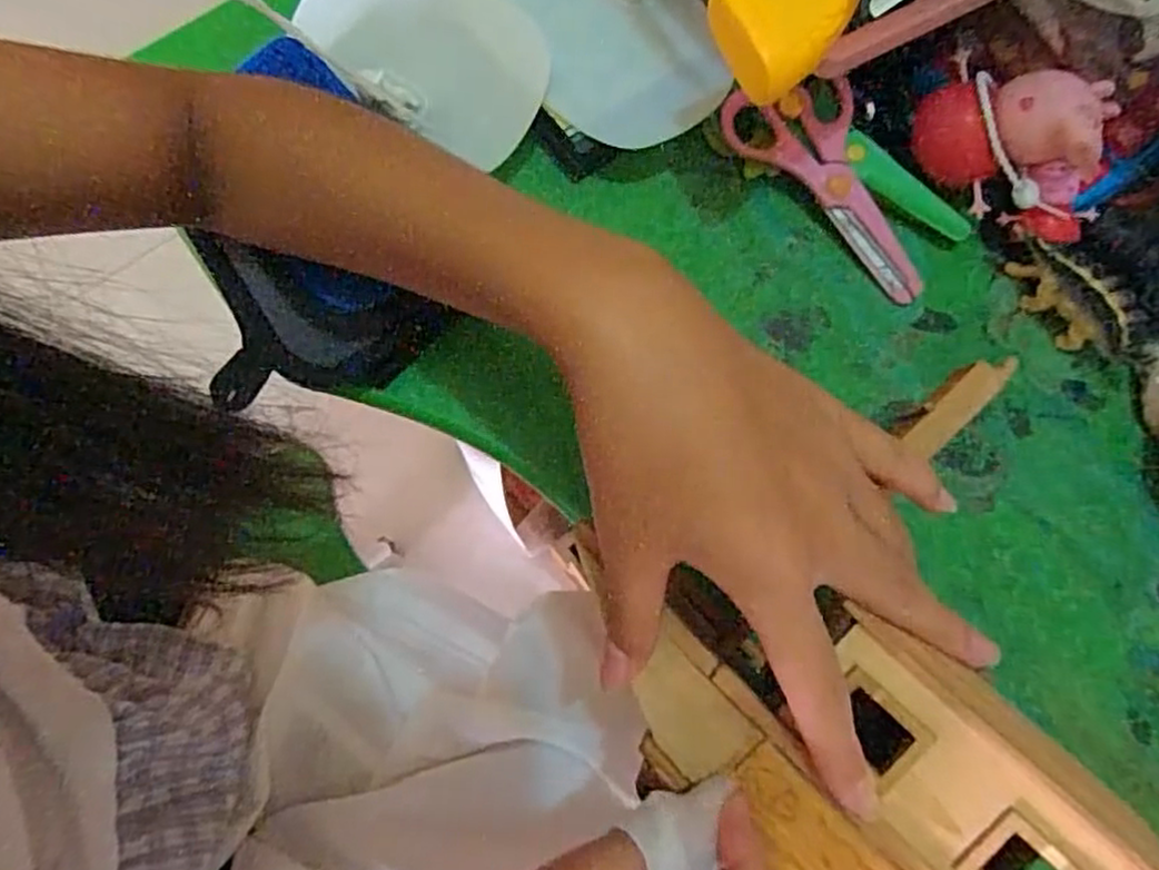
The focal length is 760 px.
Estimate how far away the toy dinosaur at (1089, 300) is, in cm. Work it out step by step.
Endpoints: (1019, 238), (1143, 362)
True size ≈ 7.7 cm
Apparent size = √((1143 - 1019)² + (362 - 238)²) = 175 px
Depth = focal length × true size / apparent size = 760 × 7.7 / 175 = 33.4 cm
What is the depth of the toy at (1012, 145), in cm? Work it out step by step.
Endpoints: (911, 153), (1103, 153)
True size ≈ 8.7 cm
Apparent size = 1103 - 911 = 192 px
Depth = focal length × true size / apparent size = 760 × 8.7 / 192 = 34.4 cm
